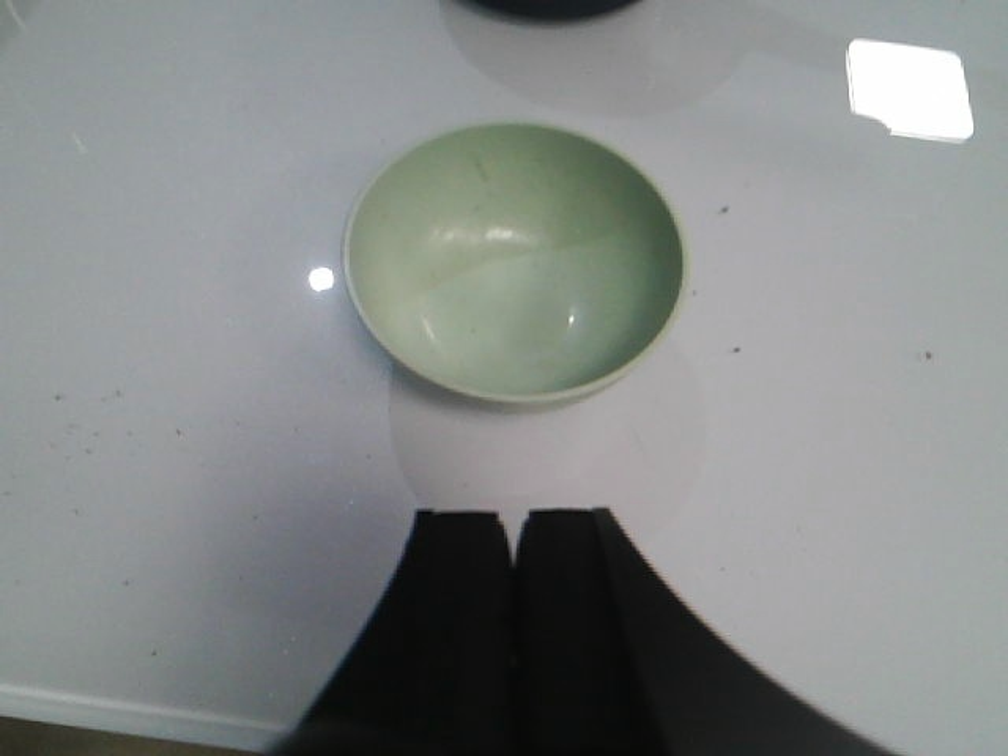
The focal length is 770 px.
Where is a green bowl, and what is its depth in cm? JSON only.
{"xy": [515, 263], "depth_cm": 36.7}
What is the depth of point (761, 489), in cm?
32.0
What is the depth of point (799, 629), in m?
0.295
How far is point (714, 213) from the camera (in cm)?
38.5
